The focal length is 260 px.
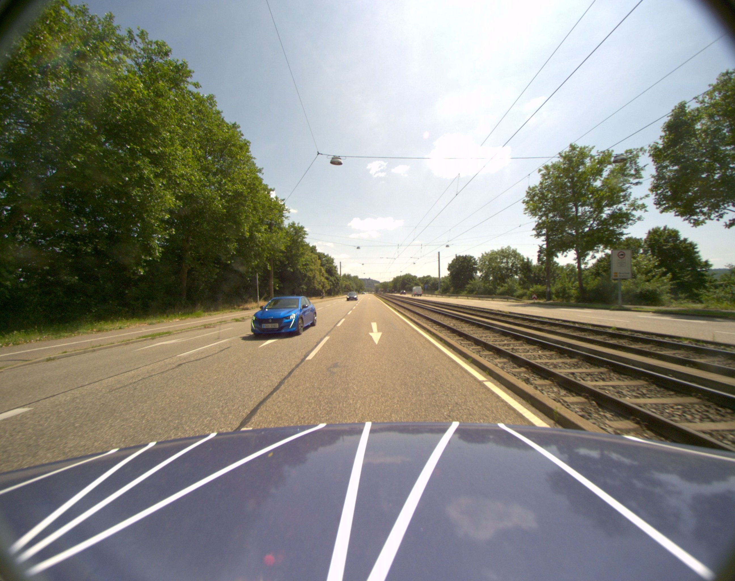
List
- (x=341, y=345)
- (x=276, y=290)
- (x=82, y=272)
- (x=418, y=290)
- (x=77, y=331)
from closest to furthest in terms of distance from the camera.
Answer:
(x=341, y=345) → (x=77, y=331) → (x=82, y=272) → (x=276, y=290) → (x=418, y=290)

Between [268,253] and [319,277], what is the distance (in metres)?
28.5

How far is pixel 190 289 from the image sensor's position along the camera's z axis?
2359 cm

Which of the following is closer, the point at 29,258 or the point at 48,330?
the point at 48,330

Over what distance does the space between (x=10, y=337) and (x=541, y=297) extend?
4605cm

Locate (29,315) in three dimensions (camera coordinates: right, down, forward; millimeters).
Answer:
(-16222, 1077, 12323)

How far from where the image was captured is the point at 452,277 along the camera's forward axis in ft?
212

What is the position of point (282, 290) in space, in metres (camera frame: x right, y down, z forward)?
(-13.27, -0.46, 39.60)

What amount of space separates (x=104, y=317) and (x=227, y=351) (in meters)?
13.2

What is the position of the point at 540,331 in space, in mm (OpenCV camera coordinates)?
(6134, 1365, 9221)

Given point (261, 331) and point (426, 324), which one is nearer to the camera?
point (261, 331)

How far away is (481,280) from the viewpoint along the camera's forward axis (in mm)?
53639

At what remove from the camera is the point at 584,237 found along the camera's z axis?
1002 inches

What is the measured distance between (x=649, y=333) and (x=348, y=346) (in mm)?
10554

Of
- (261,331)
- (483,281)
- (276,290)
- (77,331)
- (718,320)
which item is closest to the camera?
(261,331)

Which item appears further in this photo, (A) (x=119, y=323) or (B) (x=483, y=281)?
(B) (x=483, y=281)

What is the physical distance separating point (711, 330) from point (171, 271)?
29.9 meters

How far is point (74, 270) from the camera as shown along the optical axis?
15.6m

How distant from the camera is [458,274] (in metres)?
64.9

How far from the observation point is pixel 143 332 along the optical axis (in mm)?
11688

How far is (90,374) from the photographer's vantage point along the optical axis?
19.3 ft

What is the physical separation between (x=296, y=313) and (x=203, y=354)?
3193 mm

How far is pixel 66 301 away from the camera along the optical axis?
1409 centimetres
